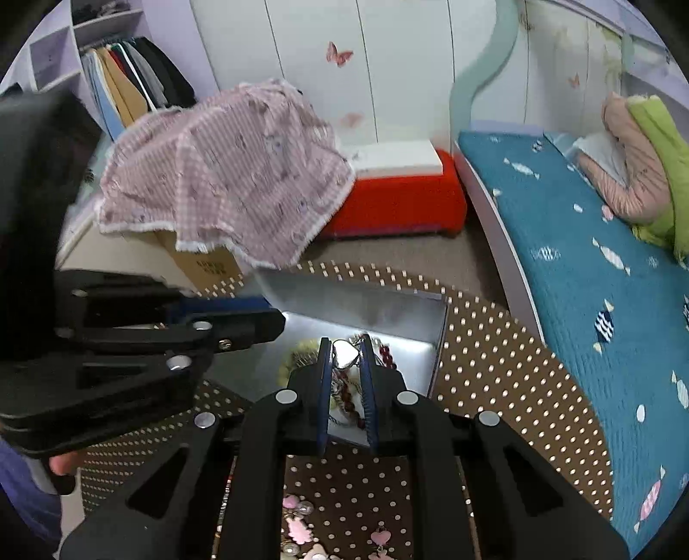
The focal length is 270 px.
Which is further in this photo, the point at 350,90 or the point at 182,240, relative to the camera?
the point at 350,90

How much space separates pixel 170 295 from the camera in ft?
0.382

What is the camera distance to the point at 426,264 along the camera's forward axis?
1161 millimetres

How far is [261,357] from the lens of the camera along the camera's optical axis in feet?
0.705

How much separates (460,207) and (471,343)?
41.00 inches

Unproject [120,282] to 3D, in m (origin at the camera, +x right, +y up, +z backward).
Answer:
(-0.118, -0.001, -0.104)

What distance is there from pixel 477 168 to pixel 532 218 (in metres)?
0.355

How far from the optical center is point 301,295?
0.204m

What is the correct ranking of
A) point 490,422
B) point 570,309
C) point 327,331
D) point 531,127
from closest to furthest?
point 490,422 < point 327,331 < point 570,309 < point 531,127

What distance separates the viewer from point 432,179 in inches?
39.10

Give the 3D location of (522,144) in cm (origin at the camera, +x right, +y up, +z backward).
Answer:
(85.4, 65.0, -93.3)

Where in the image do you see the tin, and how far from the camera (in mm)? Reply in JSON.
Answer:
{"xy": [357, 302], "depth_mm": 183}

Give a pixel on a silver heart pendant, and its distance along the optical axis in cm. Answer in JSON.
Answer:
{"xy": [344, 356], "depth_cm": 13.2}

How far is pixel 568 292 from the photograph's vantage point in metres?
0.473

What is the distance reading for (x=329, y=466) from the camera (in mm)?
154

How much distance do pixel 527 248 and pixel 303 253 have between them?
1.031 m

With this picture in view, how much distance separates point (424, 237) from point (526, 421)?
1.194m

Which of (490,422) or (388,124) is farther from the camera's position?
(388,124)

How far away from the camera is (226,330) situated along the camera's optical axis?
0.106 meters
